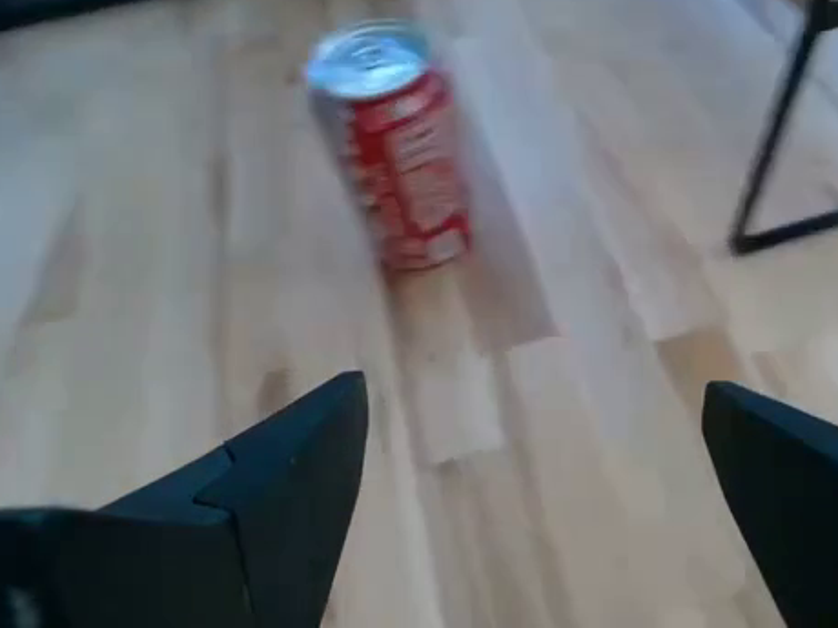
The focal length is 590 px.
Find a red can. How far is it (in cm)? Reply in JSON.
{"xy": [401, 146], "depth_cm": 26.2}
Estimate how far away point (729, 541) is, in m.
0.251
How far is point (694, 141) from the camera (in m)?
0.382
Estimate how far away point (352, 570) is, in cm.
25.9
